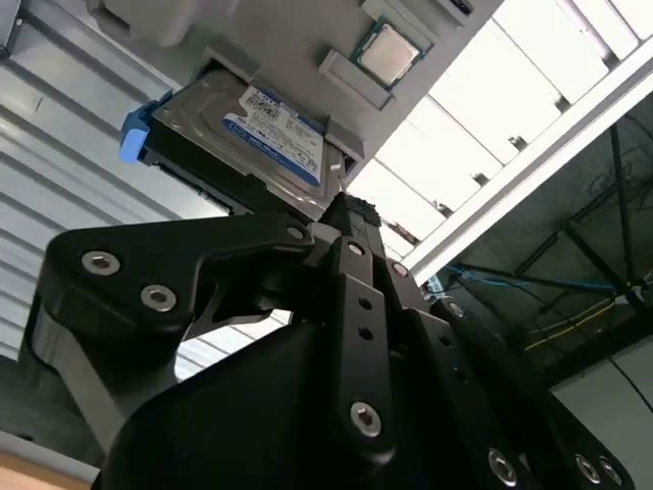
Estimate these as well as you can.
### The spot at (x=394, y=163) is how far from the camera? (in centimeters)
33.8 cm

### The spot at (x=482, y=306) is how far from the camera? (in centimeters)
148.9 cm

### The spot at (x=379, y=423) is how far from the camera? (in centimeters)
6.5 cm

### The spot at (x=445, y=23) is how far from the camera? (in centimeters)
27.0 cm

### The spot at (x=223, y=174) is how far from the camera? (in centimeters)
17.8 cm

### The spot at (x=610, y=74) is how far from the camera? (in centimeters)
29.4 cm

